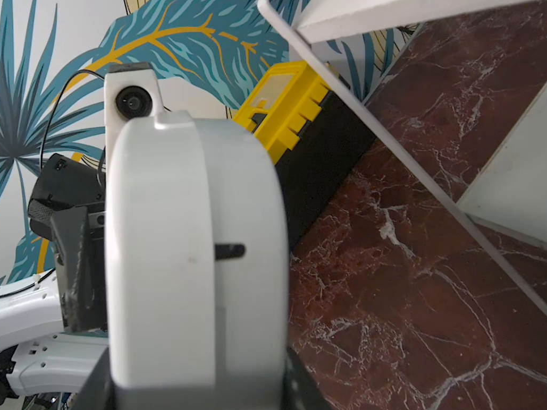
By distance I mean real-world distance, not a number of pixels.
### How far is the point at x=141, y=365 to the point at x=31, y=165?
656 mm

### How far is the point at x=50, y=337 to the point at x=508, y=363?
480 mm

### How far is the point at x=179, y=314 to the point at x=250, y=185?
30 mm

### If I'm looking through this camera, how far away is the point at x=50, y=337?
424 mm

### What's farther from the viewpoint: the point at x=141, y=365 or the point at x=31, y=165?
The point at x=31, y=165

### The point at x=143, y=161 vs the point at x=508, y=363: is the first one farther from the camera?
No

### From this vantage point, how far off is the point at x=250, y=185?
82 mm

